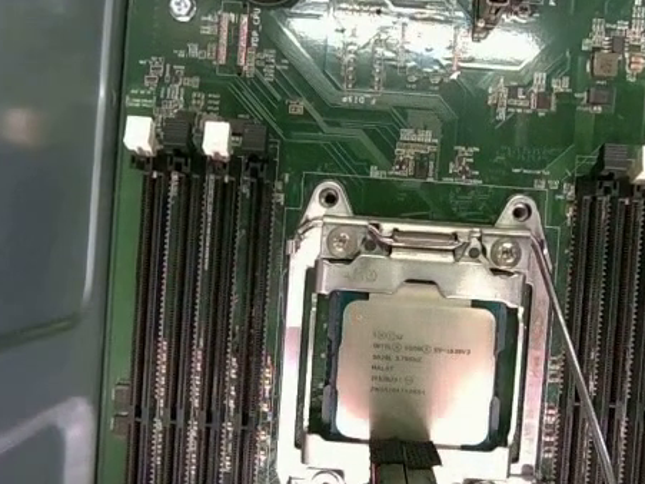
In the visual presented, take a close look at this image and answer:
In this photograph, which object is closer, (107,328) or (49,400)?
(49,400)

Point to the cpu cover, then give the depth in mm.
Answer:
(411, 271), 156 mm

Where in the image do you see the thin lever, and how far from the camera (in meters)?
(585,394), 0.155 meters

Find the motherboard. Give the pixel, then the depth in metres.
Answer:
(383, 47), 0.163 metres

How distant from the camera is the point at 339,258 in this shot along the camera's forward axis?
159 millimetres

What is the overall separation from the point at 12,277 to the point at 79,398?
0.161 ft

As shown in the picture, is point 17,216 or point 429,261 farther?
point 429,261

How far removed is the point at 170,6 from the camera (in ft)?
0.549

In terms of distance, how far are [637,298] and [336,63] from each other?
11.0 centimetres

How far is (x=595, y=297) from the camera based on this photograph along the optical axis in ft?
0.514

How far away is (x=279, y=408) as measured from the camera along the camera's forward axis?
0.165 metres

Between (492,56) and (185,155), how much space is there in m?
0.092

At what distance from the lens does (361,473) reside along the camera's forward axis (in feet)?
0.519

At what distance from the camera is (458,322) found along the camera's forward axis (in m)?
0.154

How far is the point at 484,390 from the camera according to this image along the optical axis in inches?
6.05

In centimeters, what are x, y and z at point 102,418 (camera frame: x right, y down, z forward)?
(-6.4, 5.2, 17.1)

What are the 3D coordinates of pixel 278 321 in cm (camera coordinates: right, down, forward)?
(-1.2, 2.3, 16.5)

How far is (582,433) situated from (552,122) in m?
0.091

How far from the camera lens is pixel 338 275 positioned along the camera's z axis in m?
0.158
